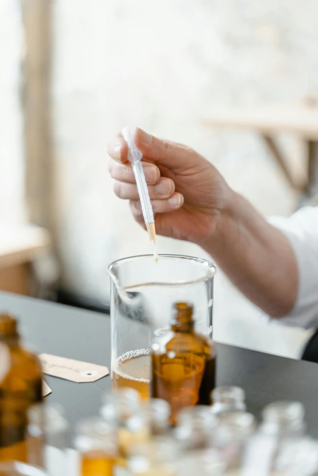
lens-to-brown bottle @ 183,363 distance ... 0.72 m
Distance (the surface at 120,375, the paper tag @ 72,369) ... 0.12 m
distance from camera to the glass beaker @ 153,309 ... 0.76 m
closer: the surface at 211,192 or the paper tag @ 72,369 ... the paper tag @ 72,369
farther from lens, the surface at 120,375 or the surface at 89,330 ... the surface at 89,330
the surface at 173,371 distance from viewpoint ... 0.72 m
